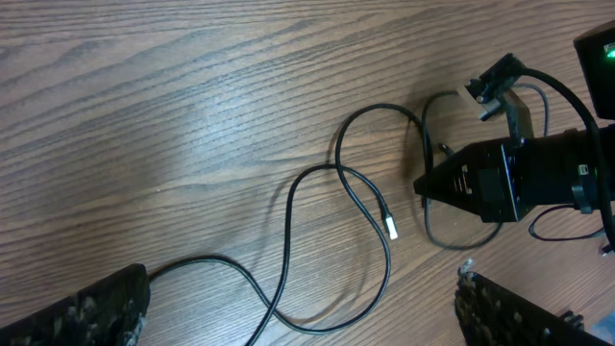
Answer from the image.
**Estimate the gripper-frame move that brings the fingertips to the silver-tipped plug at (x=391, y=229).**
9.4 cm to the right, then 13.9 cm down, then 21.8 cm forward

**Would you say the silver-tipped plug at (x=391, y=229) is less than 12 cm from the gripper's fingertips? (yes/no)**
no

